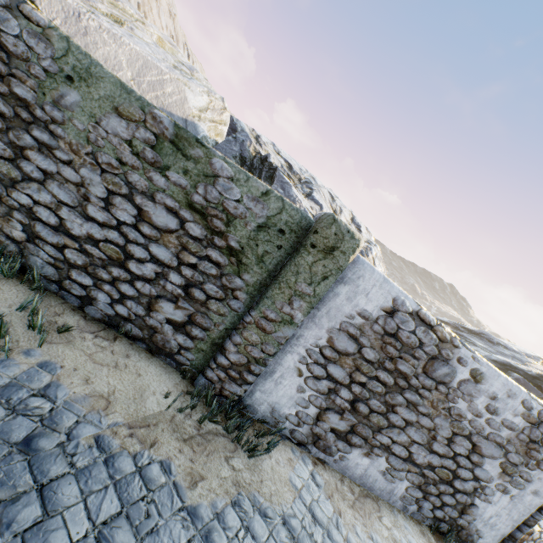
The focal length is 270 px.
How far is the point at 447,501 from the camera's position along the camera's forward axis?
15.6ft

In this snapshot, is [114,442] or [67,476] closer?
[67,476]

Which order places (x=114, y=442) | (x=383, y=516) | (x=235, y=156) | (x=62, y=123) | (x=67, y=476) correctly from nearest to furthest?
(x=67, y=476), (x=114, y=442), (x=62, y=123), (x=383, y=516), (x=235, y=156)

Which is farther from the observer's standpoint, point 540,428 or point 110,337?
point 540,428

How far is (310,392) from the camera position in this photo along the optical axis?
425 cm

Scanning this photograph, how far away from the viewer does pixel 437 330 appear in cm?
410

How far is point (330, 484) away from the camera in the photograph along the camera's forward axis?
4.18 meters

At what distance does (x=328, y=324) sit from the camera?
4031 mm

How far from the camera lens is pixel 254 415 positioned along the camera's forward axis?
170 inches

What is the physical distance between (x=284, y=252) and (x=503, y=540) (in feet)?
21.6

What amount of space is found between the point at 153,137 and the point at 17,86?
5.62ft

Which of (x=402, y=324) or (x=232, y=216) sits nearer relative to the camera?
(x=232, y=216)

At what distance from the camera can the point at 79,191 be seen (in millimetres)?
3605

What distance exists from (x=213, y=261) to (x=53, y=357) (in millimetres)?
2119

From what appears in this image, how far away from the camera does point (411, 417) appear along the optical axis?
4379 millimetres

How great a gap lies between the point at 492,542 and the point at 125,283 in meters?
7.80

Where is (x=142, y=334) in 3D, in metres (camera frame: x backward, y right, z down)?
(-4.04, -1.91, 0.94)

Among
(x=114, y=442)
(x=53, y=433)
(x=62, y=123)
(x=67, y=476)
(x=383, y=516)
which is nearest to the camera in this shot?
(x=67, y=476)

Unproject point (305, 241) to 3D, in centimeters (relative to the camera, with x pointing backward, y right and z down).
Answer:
(-370, 46, -41)

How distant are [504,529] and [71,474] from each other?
23.1 feet

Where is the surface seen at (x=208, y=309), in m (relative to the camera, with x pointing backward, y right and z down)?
(-3.96, -0.92, 0.55)

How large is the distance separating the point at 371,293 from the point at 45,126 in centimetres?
485

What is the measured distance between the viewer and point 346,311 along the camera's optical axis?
4000 millimetres
